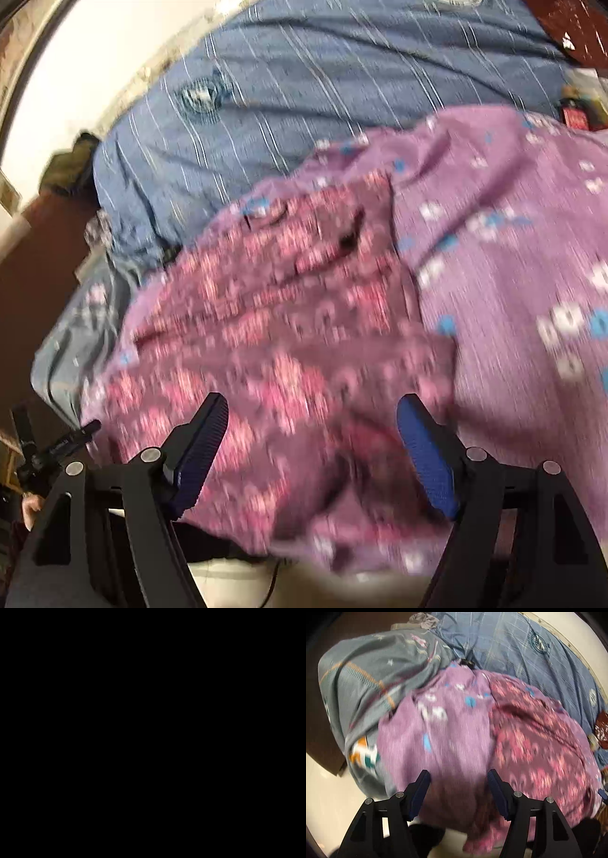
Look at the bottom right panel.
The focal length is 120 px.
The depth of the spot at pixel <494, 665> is 43.6 cm.
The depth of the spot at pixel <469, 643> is 38.6 cm.
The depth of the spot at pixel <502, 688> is 33.8 cm.
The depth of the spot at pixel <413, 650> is 22.4 cm.
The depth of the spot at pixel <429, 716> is 16.6 cm.
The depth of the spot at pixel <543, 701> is 42.2 cm.
